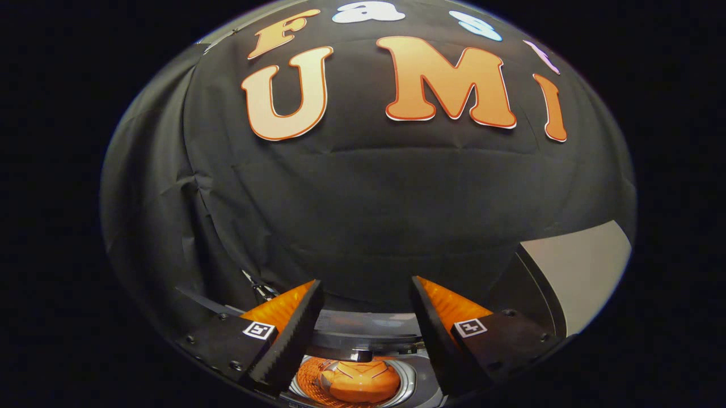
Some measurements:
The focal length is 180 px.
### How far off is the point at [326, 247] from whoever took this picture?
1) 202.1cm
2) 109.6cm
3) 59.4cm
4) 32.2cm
3

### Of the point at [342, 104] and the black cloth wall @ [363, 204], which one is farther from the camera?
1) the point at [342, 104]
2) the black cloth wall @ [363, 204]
2

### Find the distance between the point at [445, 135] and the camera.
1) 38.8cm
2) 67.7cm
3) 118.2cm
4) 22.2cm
1

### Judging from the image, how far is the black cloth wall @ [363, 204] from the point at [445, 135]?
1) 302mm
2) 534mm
1

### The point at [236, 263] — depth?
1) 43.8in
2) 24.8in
2

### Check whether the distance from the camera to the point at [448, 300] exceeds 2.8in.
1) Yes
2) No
1

